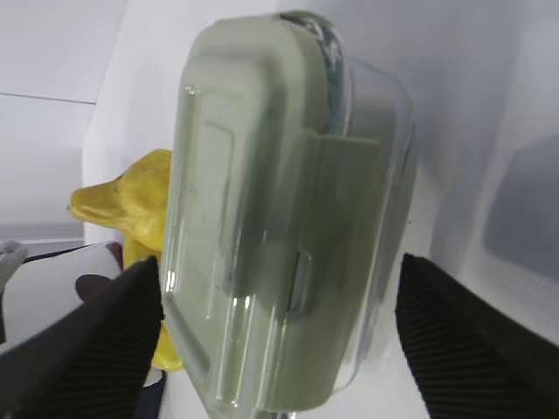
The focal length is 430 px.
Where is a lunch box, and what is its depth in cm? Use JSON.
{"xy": [263, 219], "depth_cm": 12.1}
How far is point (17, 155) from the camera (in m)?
0.844
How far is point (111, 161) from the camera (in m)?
0.622
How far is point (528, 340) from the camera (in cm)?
7.7
